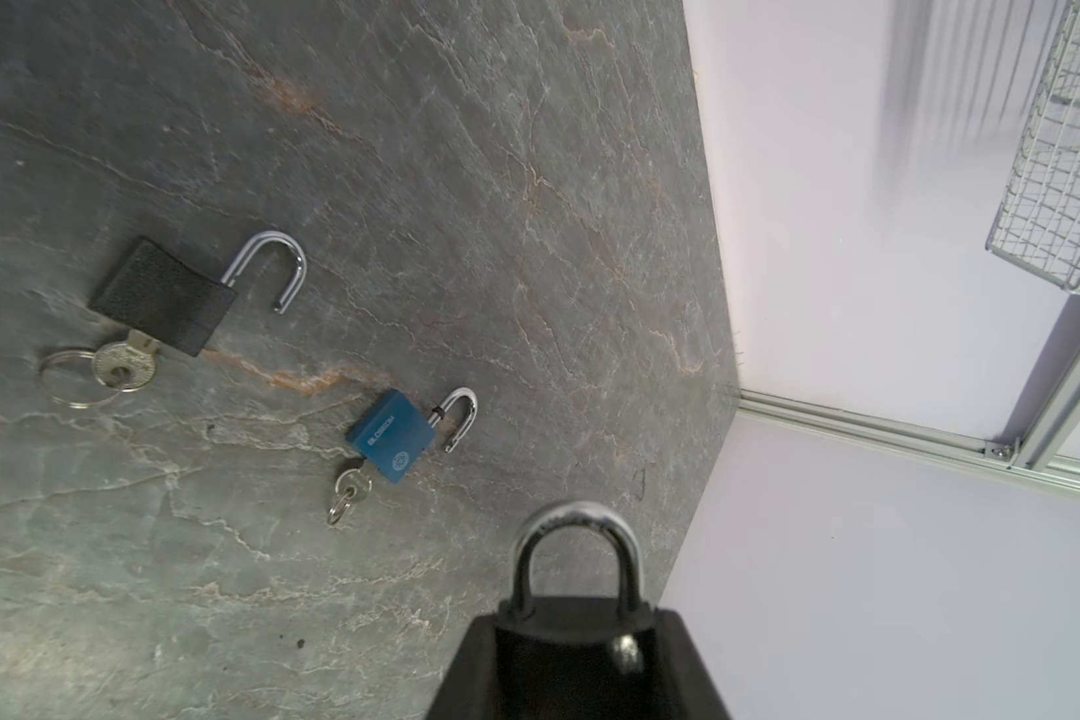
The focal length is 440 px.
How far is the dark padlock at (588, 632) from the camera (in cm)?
8.4
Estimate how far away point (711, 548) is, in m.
0.726
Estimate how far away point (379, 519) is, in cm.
25.6
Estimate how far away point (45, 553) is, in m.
0.154
